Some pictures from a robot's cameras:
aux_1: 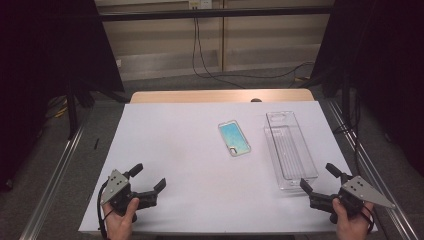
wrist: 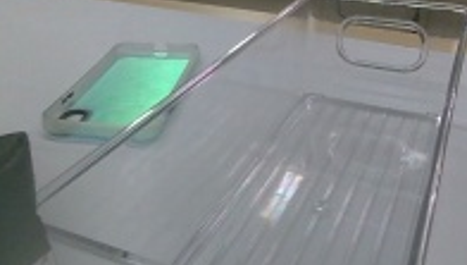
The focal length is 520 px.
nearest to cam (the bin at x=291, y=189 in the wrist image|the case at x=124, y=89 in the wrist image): the bin
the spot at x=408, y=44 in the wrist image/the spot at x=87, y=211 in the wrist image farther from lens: the spot at x=408, y=44 in the wrist image
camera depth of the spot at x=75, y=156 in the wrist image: 0.300 m
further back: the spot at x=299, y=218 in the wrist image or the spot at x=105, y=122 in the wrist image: the spot at x=105, y=122 in the wrist image
